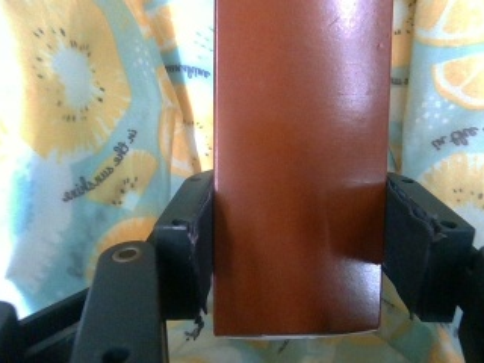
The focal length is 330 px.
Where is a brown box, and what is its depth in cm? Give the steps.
Position in the image: (300, 152)
Opposite edges: (215, 167), (386, 167)
Span in pixels = 386 - 215 = 171 px
Actual span ~ 4.3 cm
Depth = focal length * actual span / span in pixels = 330 * 4.3 / 171 = 8.3 cm
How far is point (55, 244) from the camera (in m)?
0.087
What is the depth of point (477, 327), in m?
0.063
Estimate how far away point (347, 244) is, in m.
0.081
